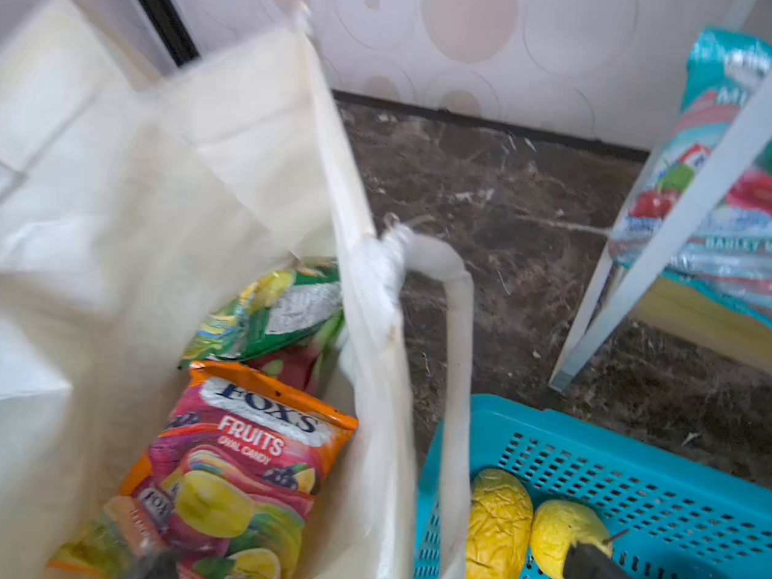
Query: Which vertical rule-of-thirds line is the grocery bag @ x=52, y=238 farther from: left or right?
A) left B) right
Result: B
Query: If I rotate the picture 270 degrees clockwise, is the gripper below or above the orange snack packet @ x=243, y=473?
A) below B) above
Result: B
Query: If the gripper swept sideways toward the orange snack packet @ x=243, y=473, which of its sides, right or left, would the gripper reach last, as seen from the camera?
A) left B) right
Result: A
